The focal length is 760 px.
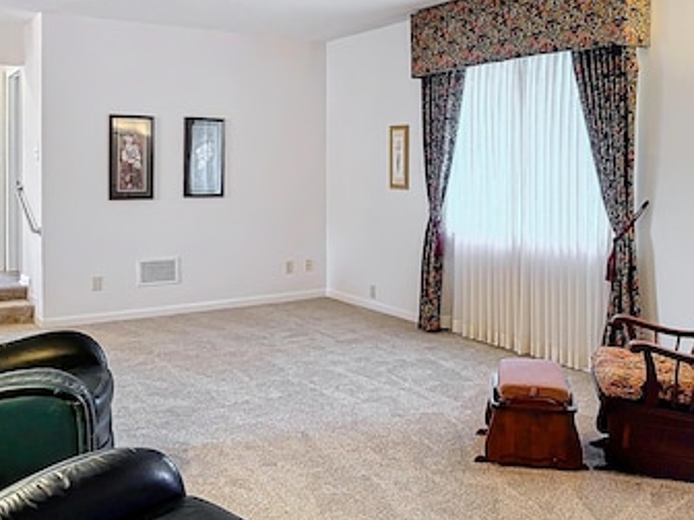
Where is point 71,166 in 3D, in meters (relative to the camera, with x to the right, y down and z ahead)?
(-2.38, -0.82, 6.46)

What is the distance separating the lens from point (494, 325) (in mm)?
5907

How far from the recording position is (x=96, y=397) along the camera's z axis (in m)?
3.27

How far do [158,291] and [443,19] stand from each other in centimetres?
354

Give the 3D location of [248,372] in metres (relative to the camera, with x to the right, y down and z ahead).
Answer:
(-0.66, 0.74, 5.19)

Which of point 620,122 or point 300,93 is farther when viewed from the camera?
point 300,93

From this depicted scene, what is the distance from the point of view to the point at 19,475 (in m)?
2.74

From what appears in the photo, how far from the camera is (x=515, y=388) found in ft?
11.8

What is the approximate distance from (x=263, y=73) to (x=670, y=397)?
5.10 m

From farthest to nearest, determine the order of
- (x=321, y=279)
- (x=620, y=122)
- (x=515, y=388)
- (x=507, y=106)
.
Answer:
(x=321, y=279), (x=507, y=106), (x=620, y=122), (x=515, y=388)

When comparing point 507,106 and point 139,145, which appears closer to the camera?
point 507,106

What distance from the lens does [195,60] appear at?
6949mm

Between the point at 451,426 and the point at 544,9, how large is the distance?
9.09ft

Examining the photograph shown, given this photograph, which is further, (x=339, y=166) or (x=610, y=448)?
(x=339, y=166)

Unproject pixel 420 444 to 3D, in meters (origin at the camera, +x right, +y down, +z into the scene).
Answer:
(0.36, 0.90, 3.91)

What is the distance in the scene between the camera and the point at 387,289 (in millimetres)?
7096

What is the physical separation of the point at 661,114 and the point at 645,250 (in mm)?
849

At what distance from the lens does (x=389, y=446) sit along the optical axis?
3.89m

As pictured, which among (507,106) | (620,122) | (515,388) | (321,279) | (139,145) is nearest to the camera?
(515,388)

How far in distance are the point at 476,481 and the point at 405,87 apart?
3966mm

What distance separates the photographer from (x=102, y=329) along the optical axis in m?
6.44

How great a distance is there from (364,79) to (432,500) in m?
4.68

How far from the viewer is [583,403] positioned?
4.54 m
